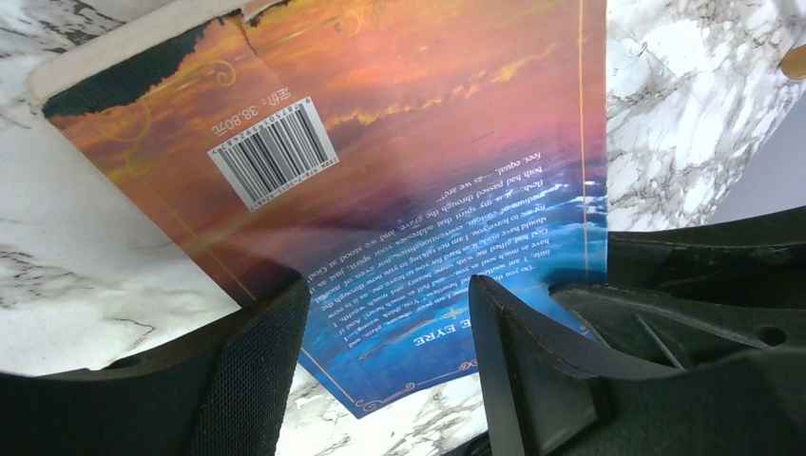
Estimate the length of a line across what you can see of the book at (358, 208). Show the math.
Real size: about 16.8 cm
Opposite edges: (140, 208), (606, 208)
Size in the image = 606 - 140 = 466 px
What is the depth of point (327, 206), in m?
0.131
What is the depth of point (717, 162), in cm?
46.6
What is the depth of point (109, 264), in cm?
13.0
